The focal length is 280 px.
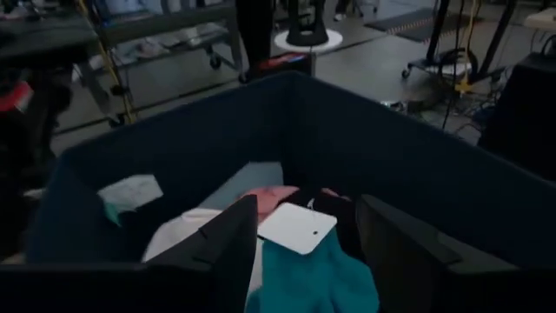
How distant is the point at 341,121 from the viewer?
32.1 centimetres

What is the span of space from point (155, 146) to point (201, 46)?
233.7 cm

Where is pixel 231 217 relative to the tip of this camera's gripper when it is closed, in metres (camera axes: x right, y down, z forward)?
(-0.025, -0.001, -0.027)

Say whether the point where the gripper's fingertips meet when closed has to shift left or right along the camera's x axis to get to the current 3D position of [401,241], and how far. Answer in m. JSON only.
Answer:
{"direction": "right", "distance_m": 0.021}

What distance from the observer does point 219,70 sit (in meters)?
2.850

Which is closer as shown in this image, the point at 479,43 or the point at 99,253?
the point at 99,253

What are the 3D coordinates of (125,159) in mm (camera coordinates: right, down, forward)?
(-150, 2, 270)

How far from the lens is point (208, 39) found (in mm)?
2364

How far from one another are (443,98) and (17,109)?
8.247 ft

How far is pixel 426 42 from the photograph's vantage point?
3.141m

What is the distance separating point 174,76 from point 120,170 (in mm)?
2827

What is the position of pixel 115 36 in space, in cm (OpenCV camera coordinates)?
(-115.2, -84.7, 193.7)

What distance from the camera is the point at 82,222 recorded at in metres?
0.227

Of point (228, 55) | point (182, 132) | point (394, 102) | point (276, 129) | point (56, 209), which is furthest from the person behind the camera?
point (228, 55)

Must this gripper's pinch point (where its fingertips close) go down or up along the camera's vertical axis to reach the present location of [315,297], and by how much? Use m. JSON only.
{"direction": "down", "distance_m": 0.060}

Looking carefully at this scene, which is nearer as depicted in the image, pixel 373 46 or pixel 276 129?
pixel 276 129

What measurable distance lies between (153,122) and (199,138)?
2.03 inches

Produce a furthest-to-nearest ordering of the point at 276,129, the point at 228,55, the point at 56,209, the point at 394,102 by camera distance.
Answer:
1. the point at 228,55
2. the point at 394,102
3. the point at 276,129
4. the point at 56,209

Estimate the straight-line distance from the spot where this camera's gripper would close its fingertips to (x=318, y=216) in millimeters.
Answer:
79

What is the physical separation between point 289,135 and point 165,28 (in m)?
2.111

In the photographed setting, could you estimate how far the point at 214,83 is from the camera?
264.4cm

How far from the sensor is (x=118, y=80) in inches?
40.68

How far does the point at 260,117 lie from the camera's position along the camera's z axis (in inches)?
13.59

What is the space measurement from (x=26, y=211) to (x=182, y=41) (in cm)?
231.1

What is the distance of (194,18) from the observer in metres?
2.122

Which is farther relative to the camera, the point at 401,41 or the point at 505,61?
the point at 401,41

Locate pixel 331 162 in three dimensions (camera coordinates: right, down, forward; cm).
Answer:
(6.4, 0.6, 35.0)
